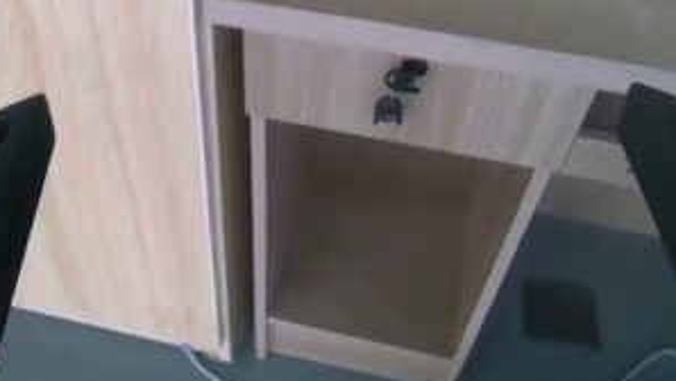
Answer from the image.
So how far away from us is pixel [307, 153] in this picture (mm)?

999 mm

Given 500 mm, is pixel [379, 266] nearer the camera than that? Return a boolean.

False

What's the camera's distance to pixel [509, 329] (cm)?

105.8 cm

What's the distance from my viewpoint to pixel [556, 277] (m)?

1.106 m

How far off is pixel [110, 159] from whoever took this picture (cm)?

68.1 cm

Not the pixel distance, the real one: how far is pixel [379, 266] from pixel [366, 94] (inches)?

17.1 in

